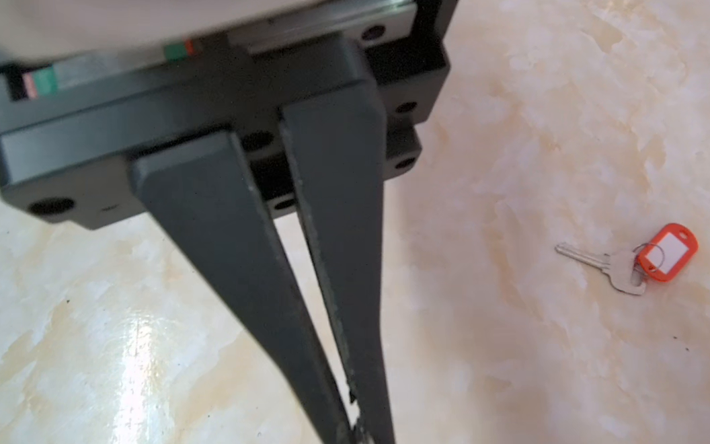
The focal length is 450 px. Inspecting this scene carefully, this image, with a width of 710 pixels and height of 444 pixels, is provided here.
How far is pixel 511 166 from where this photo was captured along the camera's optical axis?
0.295m

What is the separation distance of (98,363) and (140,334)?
2.3 cm

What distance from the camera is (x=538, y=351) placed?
0.764ft

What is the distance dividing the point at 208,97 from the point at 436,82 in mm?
60

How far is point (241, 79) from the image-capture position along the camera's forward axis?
89 millimetres

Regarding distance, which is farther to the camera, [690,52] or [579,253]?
[690,52]

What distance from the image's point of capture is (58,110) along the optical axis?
8.5 centimetres

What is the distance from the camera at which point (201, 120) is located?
0.284 feet

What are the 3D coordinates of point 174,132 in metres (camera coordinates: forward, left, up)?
(0.086, 0.032, 0.015)

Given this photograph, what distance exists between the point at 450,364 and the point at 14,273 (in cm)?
24.8

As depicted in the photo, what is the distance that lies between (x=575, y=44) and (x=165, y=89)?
0.354m

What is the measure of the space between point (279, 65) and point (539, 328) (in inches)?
8.12

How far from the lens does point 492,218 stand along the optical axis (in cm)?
27.6

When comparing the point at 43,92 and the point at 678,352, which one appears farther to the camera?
the point at 678,352

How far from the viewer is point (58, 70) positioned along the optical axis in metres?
0.087

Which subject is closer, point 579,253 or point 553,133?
point 579,253

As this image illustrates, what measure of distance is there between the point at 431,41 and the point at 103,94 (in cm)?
7.3

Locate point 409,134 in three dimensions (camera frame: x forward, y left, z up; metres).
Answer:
(0.141, -0.017, 0.025)

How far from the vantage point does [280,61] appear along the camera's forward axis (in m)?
0.091

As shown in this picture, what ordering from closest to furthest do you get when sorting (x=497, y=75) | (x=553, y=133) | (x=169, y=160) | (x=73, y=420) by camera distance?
(x=169, y=160)
(x=73, y=420)
(x=553, y=133)
(x=497, y=75)

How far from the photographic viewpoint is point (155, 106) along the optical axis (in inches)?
3.40

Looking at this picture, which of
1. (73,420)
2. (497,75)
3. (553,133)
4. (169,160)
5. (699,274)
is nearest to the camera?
(169,160)

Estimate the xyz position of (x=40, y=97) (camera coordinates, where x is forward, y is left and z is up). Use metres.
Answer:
(0.085, 0.055, 0.020)
